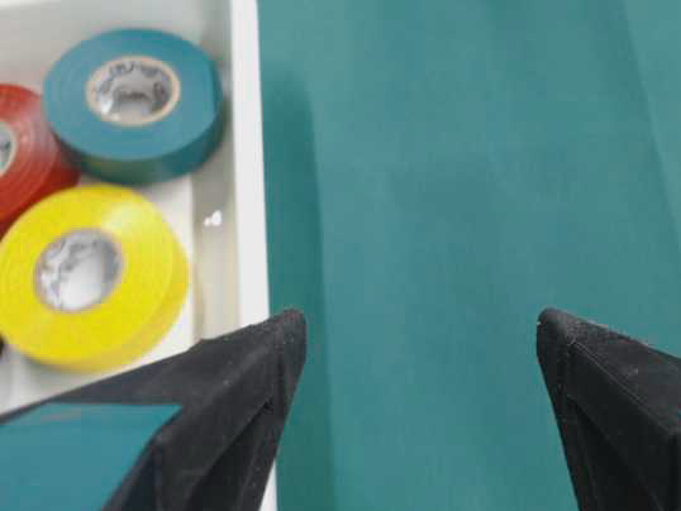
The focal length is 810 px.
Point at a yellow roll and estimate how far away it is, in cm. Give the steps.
Pixel: (141, 271)
Endpoints: (94, 185), (94, 371)
Size in the image = 371 - 185 = 186 px
Actual size ≈ 7.4 cm
Depth = focal length * actual size / size in the image = 810 * 7.4 / 186 = 32.2 cm
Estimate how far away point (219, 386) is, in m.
0.12
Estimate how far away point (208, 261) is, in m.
0.33
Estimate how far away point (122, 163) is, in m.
0.31
